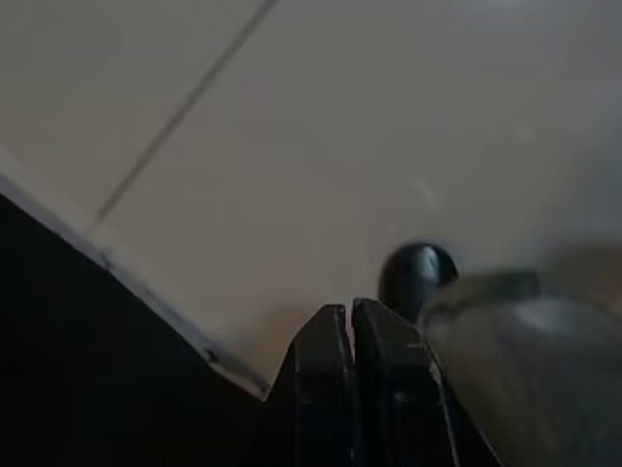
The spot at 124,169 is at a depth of 62cm.
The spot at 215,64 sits 62cm from the camera.
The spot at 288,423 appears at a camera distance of 8cm.
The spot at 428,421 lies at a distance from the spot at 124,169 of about 58cm.
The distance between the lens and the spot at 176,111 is 63cm.
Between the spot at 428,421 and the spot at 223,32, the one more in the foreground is the spot at 428,421.
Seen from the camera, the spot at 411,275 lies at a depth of 61cm.
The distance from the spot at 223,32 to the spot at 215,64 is 3cm.
